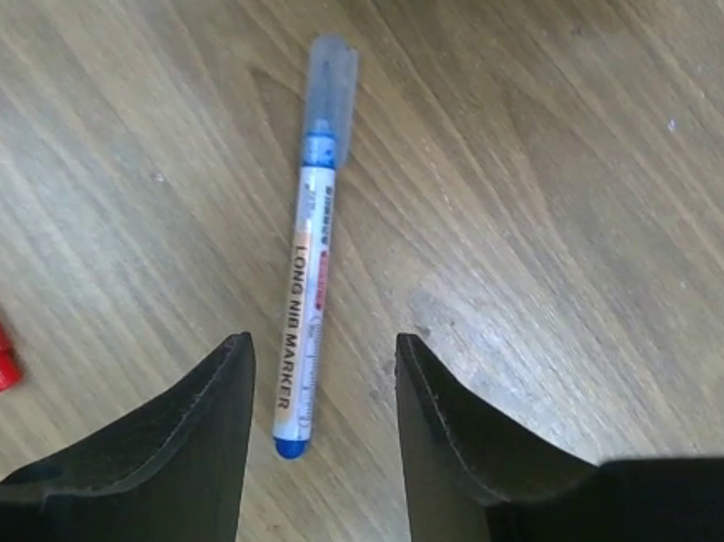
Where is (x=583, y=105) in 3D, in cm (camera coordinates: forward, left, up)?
(22.3, -7.5, 5.6)

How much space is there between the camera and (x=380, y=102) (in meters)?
0.218

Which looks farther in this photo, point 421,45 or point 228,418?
point 421,45

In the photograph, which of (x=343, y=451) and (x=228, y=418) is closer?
(x=228, y=418)

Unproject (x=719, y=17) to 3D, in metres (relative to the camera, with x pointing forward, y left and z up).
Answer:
(0.226, -0.124, 0.088)

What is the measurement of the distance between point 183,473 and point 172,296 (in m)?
0.133

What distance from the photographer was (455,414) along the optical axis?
0.318ft

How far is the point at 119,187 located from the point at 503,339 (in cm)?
13.7

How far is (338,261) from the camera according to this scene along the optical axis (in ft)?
0.713

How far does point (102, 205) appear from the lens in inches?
8.30

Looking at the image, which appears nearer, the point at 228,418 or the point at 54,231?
the point at 228,418

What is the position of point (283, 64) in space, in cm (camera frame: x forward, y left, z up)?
(21.5, 2.6, 6.9)

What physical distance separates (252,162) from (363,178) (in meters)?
0.037

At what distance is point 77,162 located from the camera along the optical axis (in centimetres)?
21.0

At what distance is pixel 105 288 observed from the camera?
0.211 m

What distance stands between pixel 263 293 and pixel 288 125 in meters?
0.056

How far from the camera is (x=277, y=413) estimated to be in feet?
0.687

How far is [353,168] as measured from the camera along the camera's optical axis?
217mm

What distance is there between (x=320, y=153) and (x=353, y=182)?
0.016m

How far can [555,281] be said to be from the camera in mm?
222

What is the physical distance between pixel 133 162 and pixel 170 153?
12 millimetres
